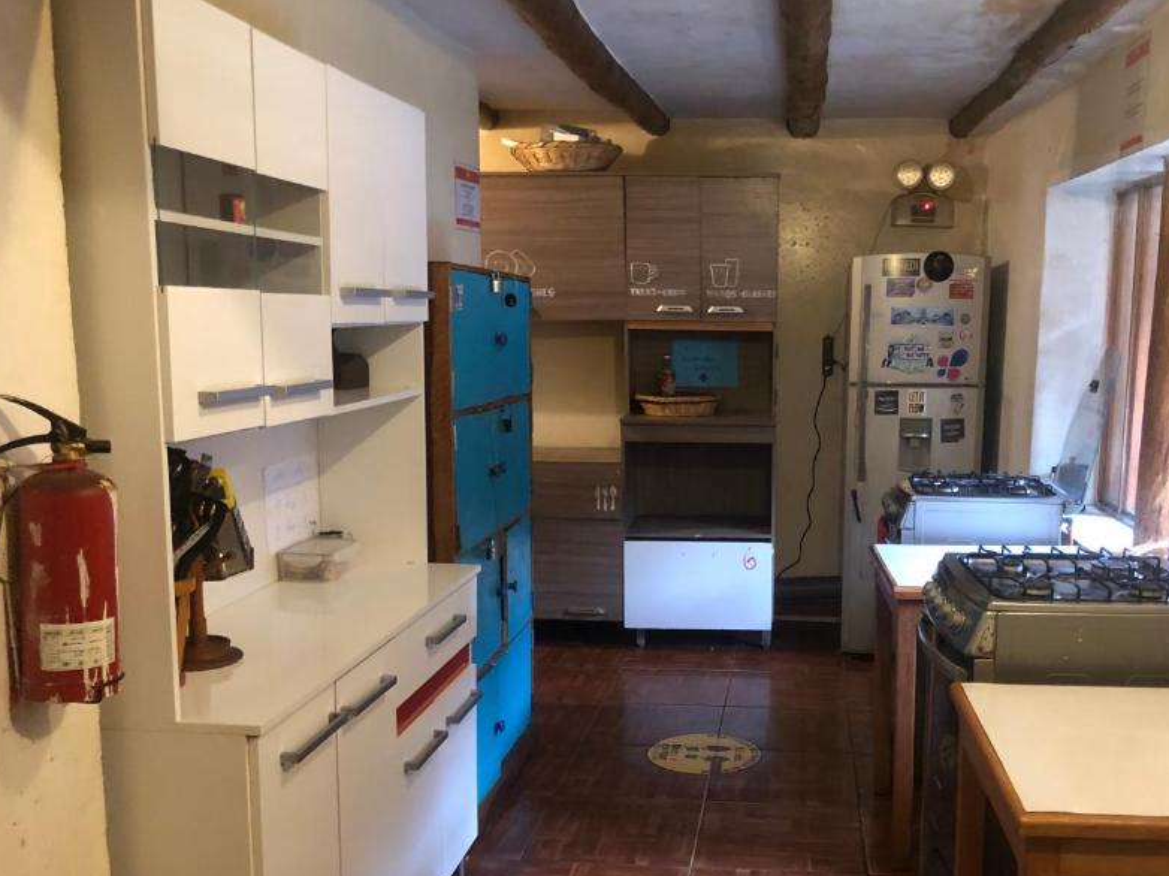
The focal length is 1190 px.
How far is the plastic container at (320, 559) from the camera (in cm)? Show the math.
Edge pixels: (275, 556), (353, 556)
Physical size ≈ 19.1 cm
Size in the image = 353 − 275 = 78 px
Depth = focal length × physical size ÷ size in the image = 1190 × 19.1 ÷ 78 = 291.4 cm
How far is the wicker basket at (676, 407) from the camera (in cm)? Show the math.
Edge pixels: (637, 405), (717, 405)
Physical size ≈ 36.1 cm
Size in the image = 717 − 637 = 80 px
Depth = focal length × physical size ÷ size in the image = 1190 × 36.1 ÷ 80 = 537.0 cm
